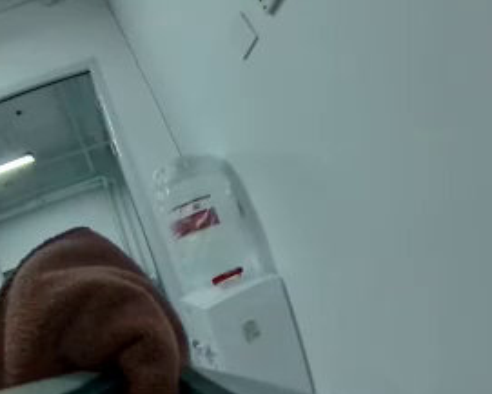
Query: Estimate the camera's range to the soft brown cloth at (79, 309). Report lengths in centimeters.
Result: 7.6 cm from the camera.
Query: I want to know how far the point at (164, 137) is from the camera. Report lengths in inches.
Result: Approximately 57.5 in.
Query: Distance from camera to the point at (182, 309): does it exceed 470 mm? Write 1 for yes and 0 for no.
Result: 1
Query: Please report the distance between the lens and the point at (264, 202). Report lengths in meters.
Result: Close to 0.874 m.
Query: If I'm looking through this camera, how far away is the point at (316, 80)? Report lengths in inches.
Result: Its depth is about 22.0 in.
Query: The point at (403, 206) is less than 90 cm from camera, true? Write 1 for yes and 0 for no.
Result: 1
